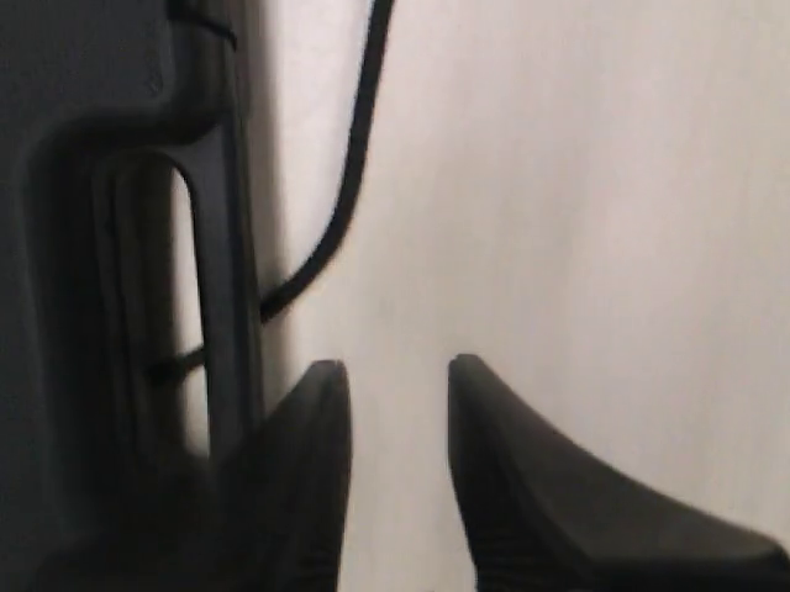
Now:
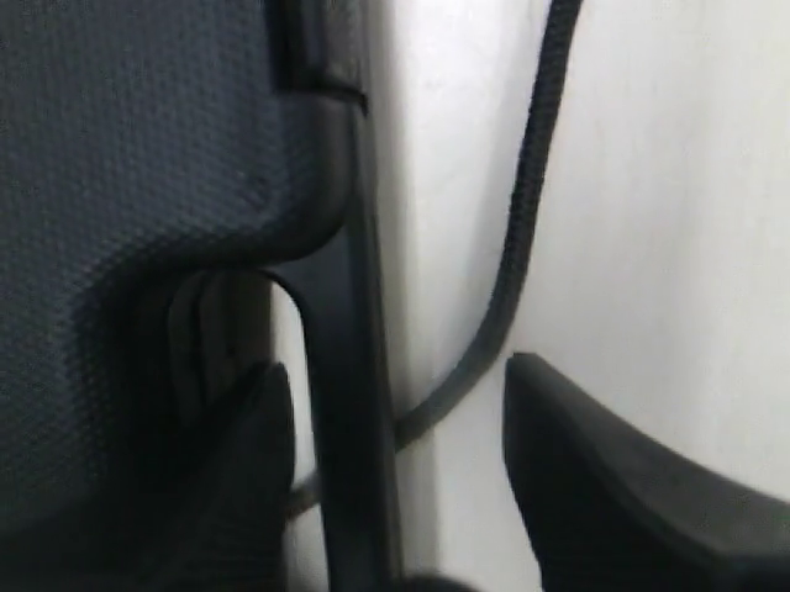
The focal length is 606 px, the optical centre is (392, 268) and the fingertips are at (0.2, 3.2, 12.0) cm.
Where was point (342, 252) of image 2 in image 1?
[218, 149]
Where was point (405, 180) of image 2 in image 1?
[275, 116]
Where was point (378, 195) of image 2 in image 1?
[250, 124]
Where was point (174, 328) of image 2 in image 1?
[97, 194]
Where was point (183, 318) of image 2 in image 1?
[103, 189]
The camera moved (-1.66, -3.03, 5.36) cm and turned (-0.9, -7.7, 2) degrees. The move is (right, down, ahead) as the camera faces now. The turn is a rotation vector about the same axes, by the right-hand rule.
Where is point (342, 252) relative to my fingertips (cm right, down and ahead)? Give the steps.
Same point in image 1: (218, 149)
Lens distortion: small
Corrected for the turn = (218, 149) rotated by (0.9, 7.7, -2) degrees = (299, 147)
Shift in y = 147 - 252 = -105 px
Pixels from centre = 147 - 268 = -121 px
Depth = (focal length × move down - pixels from centre × move ahead) / shift = (606 × (-3.03) - (-121) × 5.36) / (-105) = (-1836.18 - (-648.56)) / (-105) = -1187.62 / (-105) = 11.3 cm
Right of the camera = (x - centre x) × depth / focal length = (342 - 392) × 11.3 / 606 = -0.9 cm
Down from the camera = (y - centre y) × depth / focal length = (252 - 268) × 11.3 / 606 = -0.3 cm
From the fingertips = (right, down, depth) - fingertips = (-0.9, -0.3, 11.3) - (0.2, 3.2, 12.0) = (-1.1, -3.5, -0.7) cm
Would closing now pinch that exact spot? no
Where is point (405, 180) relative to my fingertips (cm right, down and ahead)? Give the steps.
Same point in image 1: (275, 116)
Lens distortion: small
Corrected for the turn = (275, 116) rotated by (0.9, 7.7, -2) degrees = (352, 111)
Shift in y = 111 - 180 = -69 px
Pixels from centre = 111 - 268 = -157 px
Depth = (focal length × move down - pixels from centre × move ahead) / shift = (606 × (-3.03) - (-157) × 5.36) / (-69) = (-1836.18 - (-841.52)) / (-69) = -994.66 / (-69) = 14.4 cm
Right of the camera = (x - centre x) × depth / focal length = (405 - 392) × 14.4 / 606 = 0.3 cm
Down from the camera = (y - centre y) × depth / focal length = (180 - 268) × 14.4 / 606 = -2.1 cm
From the fingertips = (right, down, depth) - fingertips = (0.3, -2.1, 14.4) - (0.2, 3.2, 12.0) = (0.1, -5.3, 2.4) cm
Would closing now pinch that exact spot? no
